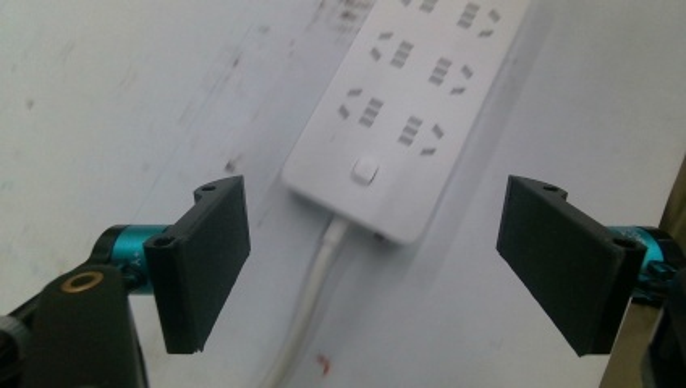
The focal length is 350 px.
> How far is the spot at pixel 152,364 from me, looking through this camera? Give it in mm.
The depth is 208mm.
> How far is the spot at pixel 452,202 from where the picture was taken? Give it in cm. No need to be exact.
Depth: 22cm.
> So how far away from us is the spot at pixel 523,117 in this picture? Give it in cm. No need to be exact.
23cm, roughly.
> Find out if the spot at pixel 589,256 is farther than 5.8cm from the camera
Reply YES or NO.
YES
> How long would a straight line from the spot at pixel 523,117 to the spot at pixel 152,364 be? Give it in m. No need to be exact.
About 0.28m, straight-line.
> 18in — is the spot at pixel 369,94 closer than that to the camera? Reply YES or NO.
YES
